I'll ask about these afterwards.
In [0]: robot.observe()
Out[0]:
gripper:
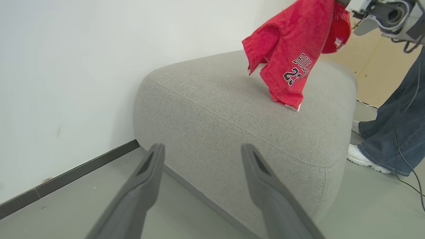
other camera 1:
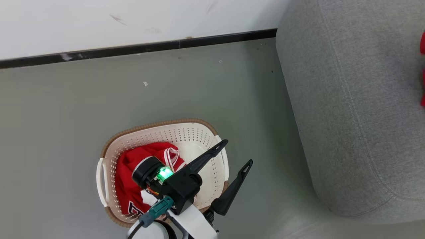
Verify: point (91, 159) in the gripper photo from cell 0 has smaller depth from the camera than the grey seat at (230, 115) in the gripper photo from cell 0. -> No.
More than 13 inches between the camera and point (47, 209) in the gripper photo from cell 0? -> Yes.
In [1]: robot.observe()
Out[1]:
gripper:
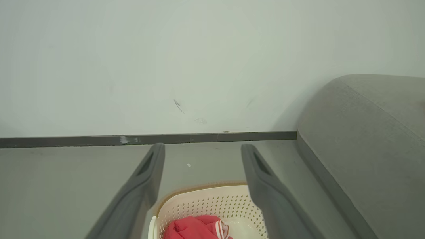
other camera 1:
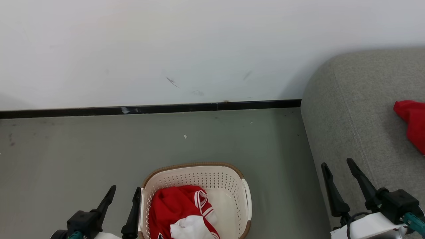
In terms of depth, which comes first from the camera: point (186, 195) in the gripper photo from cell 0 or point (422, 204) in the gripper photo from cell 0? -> Point (186, 195) in the gripper photo from cell 0.
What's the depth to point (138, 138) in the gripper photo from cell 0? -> Roughly 23.4 inches.
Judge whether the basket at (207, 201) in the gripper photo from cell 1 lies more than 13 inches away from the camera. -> Yes.
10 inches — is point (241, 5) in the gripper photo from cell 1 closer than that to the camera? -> No.
